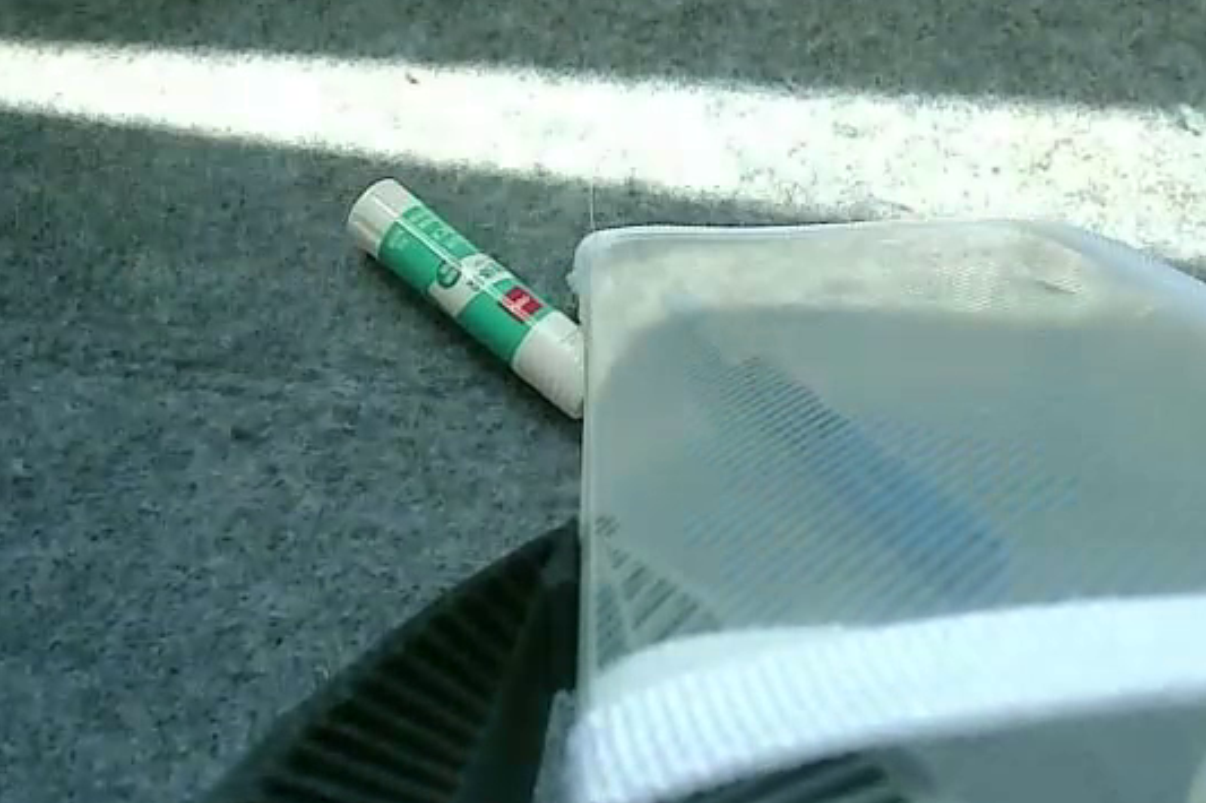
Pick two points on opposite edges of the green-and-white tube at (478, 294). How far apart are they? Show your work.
True size ≈ 1.9 cm
Opposite edges: (457, 322), (502, 265)
Apparent size = √((502 - 457)² + (322 - 265)²) = 73 px
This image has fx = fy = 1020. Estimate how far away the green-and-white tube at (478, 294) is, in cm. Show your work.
Distance from the camera = focal length · true size / apparent size = 1020 · 1.9 / 73 = 26.5 cm
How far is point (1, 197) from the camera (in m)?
0.292
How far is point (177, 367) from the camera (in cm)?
28.0
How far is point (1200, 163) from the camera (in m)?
0.277
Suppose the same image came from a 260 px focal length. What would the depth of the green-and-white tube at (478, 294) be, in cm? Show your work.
Distance from the camera = focal length · true size / apparent size = 260 · 1.9 / 73 = 6.8 cm
